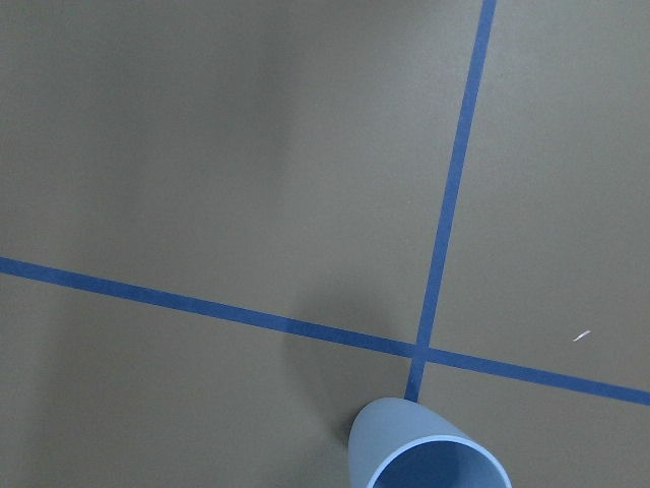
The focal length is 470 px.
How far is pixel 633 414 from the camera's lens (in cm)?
35.9

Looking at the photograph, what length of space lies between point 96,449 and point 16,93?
0.24 metres

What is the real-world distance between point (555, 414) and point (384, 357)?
138 millimetres

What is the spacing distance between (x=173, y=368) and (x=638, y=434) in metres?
0.35

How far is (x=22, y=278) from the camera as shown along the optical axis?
0.31m

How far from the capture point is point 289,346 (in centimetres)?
32.9

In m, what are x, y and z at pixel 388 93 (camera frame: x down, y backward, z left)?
(-0.111, -0.340, -0.045)

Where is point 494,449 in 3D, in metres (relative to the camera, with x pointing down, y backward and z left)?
(0.149, -0.345, -0.123)

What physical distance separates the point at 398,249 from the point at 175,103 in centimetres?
18.5

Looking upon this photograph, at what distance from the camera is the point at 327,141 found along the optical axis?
1.097 ft

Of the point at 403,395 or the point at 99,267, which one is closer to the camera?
the point at 99,267

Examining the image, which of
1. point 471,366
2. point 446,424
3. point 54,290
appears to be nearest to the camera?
point 446,424

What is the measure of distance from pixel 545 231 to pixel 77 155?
0.34 metres

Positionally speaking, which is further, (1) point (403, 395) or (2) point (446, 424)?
(1) point (403, 395)

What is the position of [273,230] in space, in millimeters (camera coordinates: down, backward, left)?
(-11, -329, 36)

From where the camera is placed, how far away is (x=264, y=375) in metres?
0.33

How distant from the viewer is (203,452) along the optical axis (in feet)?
1.05

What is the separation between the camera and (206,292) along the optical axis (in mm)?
323

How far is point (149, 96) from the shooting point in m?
0.32

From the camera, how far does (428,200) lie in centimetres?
34.2

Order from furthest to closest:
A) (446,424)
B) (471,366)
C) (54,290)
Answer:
(471,366), (54,290), (446,424)

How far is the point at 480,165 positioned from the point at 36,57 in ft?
1.03

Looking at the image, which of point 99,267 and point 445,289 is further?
point 445,289
